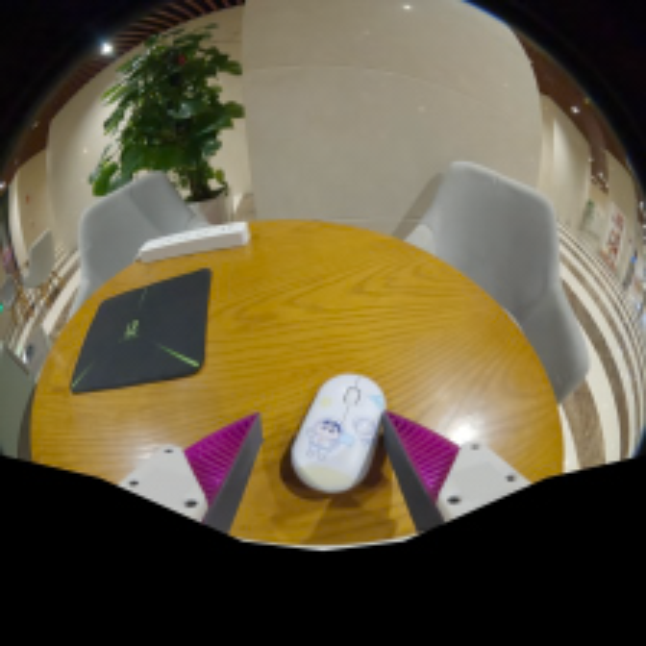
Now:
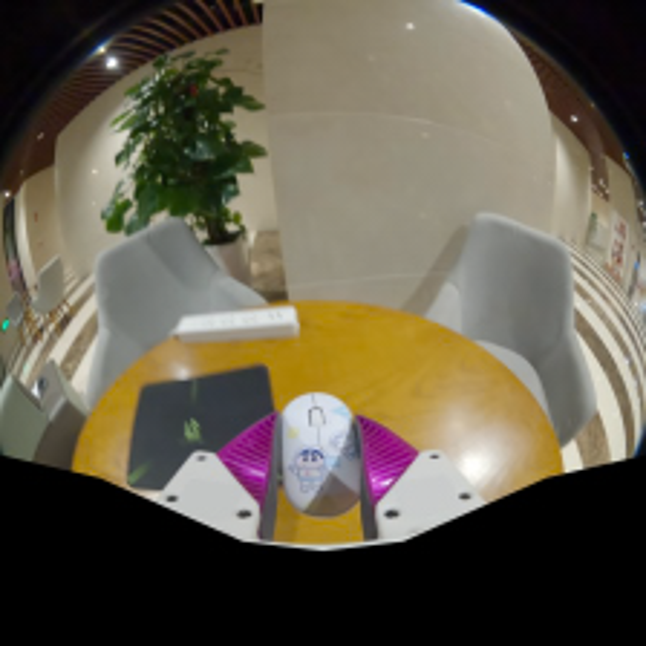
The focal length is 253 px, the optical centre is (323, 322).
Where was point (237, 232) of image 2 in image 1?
[220, 189]
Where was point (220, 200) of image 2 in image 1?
[200, 154]
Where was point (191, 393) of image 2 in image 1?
[140, 299]
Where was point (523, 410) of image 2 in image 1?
[494, 324]
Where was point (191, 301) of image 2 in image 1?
hidden
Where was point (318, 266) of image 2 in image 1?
[289, 207]
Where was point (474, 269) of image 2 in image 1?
[449, 213]
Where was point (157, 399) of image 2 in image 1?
[110, 309]
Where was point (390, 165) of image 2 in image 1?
[362, 112]
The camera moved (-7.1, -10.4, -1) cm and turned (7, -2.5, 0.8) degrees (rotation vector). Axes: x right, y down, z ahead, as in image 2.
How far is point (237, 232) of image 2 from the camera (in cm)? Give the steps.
Match in image 1: (220, 189)
Lens distortion: too large to triangulate
Depth by eye ~ 166.9 cm
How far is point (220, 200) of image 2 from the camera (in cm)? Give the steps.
Match in image 1: (200, 154)
Lens distortion: too large to triangulate
Depth by eye ~ 103.3 cm
